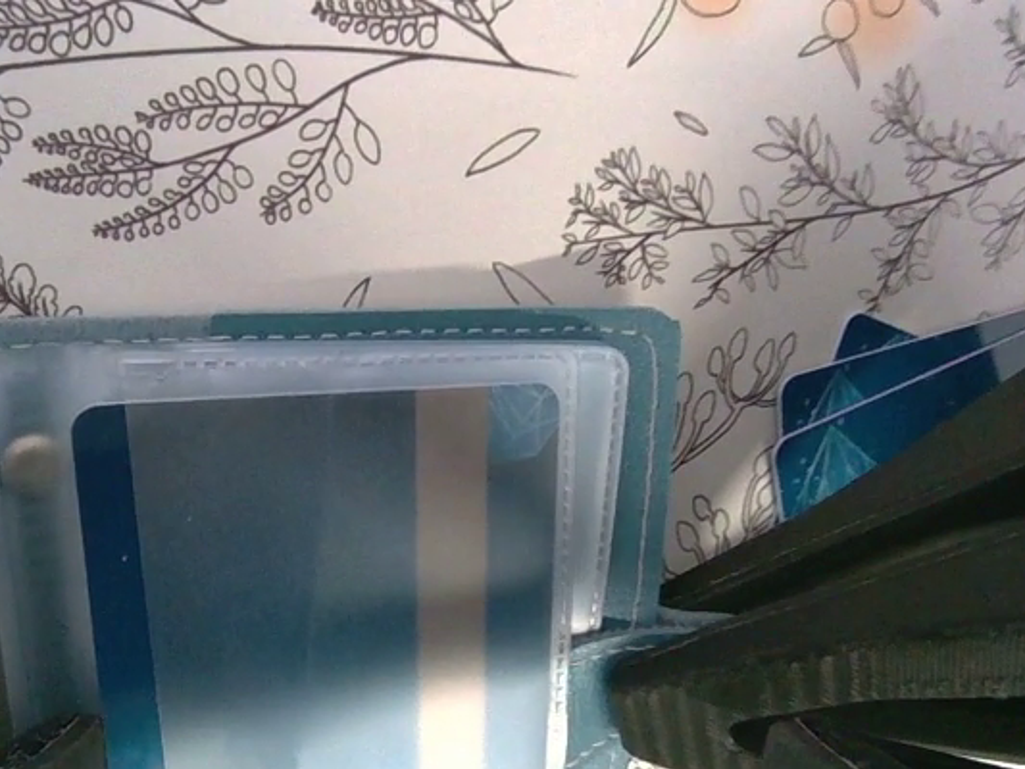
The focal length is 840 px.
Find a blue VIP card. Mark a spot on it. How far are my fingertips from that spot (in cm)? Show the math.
Where the fingertips would meet: at (442, 760), depth ≈ 9.5 cm
Blue VIP card: at (318, 529), depth ≈ 9.5 cm
Forward = object depth − fingertip depth = 9.5 − 9.5 = 0.0 cm
Right of the fingertips ≈ -1.4 cm
Down from the fingertips ≈ -2.6 cm
Distance = √(forward² + right² + down²) = √(0.0² + (-1.4)² + (-2.6)²) = 3.0 cm
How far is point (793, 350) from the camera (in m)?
0.127
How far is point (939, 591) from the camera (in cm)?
9.0
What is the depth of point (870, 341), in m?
0.130
